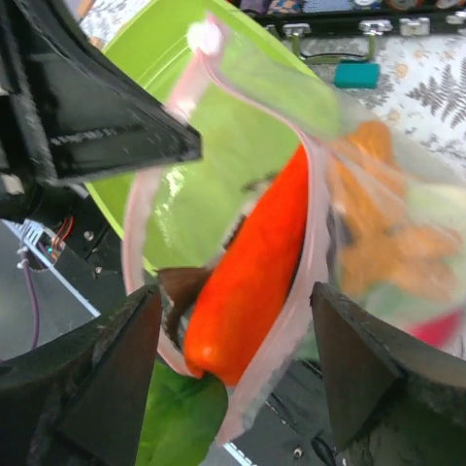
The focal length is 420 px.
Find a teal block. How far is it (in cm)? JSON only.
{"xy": [358, 75], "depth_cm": 48.9}
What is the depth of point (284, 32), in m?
0.53
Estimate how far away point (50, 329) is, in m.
0.61
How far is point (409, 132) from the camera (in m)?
0.46
